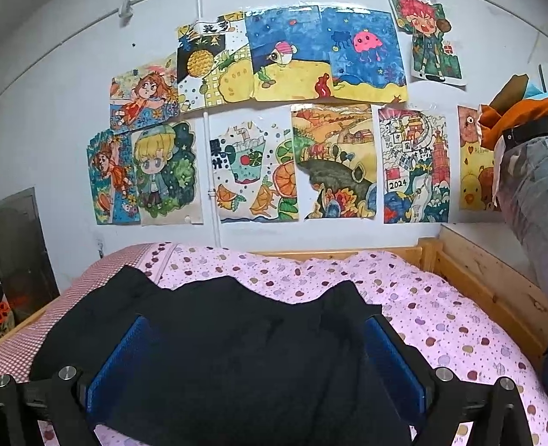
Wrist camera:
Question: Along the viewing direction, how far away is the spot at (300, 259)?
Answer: 80.2 cm.

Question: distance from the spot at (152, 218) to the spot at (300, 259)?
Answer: 54.2 cm.

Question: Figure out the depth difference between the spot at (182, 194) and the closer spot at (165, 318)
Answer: 54.1 cm.

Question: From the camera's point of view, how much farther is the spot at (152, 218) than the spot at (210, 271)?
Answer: 25.8 cm.

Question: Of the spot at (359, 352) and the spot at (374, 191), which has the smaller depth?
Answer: The spot at (359, 352).

